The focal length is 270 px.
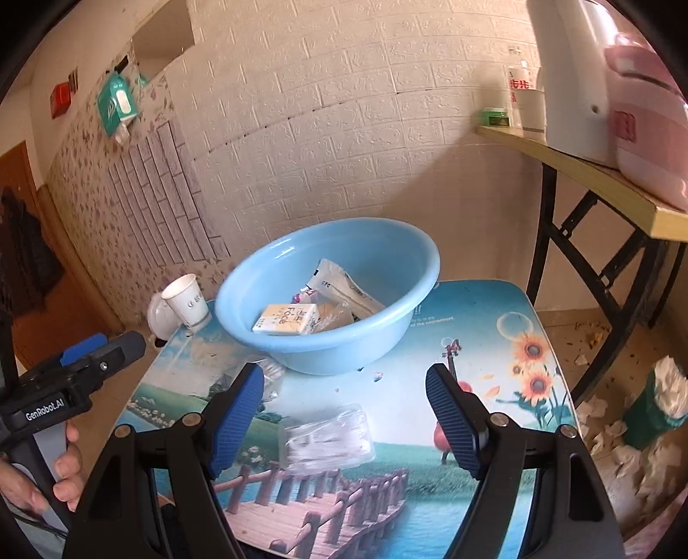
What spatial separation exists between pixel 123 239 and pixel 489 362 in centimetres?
163.0

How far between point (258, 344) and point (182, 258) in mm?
1084

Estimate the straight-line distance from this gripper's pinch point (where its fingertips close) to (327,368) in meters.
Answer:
0.140

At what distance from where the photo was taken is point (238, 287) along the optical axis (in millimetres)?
324

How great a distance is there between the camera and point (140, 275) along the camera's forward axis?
119.5cm

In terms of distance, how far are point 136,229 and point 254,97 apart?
908mm

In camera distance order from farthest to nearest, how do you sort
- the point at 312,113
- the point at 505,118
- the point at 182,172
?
1. the point at 182,172
2. the point at 312,113
3. the point at 505,118

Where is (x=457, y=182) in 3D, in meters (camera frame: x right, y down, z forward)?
(0.314, -0.313, 0.635)

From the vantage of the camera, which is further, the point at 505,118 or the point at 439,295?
the point at 505,118

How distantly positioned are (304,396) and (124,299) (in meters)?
1.944

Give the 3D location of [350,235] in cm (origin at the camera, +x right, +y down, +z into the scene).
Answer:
(0.9, -9.0, 39.0)

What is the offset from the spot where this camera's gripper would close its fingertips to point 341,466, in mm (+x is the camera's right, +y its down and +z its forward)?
(-4, 105, 56)

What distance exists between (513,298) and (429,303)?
0.123m

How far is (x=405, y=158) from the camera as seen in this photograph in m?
0.629

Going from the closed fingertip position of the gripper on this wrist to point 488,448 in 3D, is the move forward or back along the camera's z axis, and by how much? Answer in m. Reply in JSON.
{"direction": "back", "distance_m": 0.069}

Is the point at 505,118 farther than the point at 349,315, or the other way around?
the point at 505,118

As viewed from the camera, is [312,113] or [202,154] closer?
[312,113]

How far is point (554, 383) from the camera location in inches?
7.75

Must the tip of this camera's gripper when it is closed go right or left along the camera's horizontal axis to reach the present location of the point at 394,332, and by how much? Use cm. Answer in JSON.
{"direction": "right", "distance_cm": 5.0}

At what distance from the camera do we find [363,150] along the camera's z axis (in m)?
0.639

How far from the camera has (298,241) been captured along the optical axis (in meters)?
0.399

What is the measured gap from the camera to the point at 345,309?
288mm

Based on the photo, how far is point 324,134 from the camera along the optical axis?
2.051 ft

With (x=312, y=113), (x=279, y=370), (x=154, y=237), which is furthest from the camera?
(x=154, y=237)

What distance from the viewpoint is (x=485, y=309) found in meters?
0.311

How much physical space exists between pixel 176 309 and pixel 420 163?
2.198ft

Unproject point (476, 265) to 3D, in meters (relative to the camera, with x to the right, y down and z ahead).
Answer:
(0.430, -0.096, 0.782)
